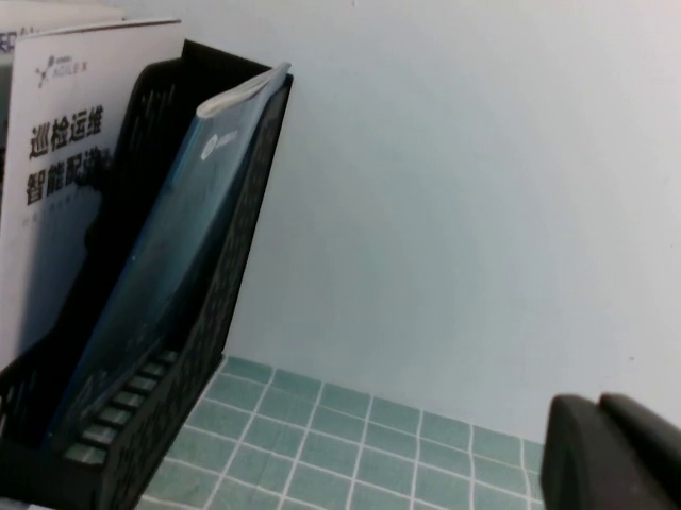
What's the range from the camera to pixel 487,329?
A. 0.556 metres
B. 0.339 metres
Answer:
A
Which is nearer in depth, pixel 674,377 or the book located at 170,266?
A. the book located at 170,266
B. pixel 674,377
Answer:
A
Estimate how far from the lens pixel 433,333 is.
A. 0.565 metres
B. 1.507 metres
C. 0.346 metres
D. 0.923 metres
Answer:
A
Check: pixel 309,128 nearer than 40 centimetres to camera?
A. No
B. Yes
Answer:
A
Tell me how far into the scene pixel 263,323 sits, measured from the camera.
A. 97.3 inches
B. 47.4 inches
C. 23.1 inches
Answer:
C
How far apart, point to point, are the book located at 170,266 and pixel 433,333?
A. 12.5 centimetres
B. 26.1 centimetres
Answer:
B
